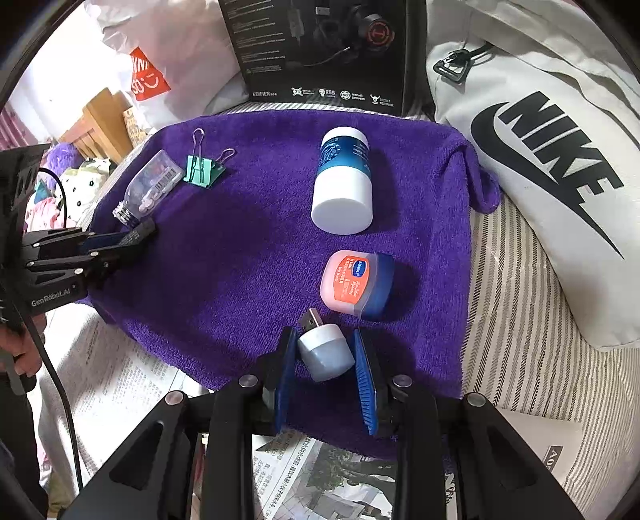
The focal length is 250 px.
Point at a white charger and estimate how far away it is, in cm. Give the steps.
Pixel: (325, 353)
Edges: (300, 354), (342, 333)
Size in pixels = √((342 − 300)² + (354 − 333)²) = 47 px
Actual size ≈ 2.1 cm
Distance from the camera = focal length × actual size ÷ size in pixels = 250 × 2.1 ÷ 47 = 11.2 cm
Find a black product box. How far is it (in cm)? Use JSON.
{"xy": [359, 62], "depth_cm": 18.0}
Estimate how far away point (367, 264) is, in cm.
12.2
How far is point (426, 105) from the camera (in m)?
0.225
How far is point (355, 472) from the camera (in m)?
0.097
